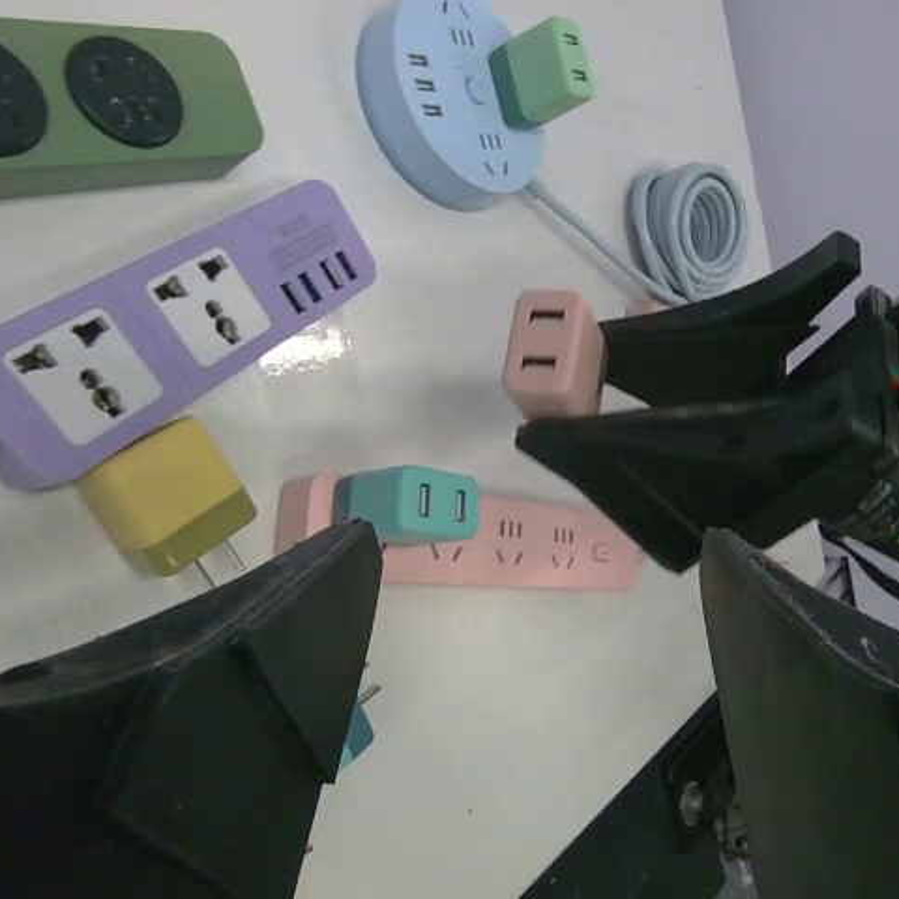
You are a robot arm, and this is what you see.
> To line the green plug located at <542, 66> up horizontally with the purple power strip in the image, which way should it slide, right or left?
Left
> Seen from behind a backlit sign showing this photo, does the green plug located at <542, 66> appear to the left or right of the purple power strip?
Left
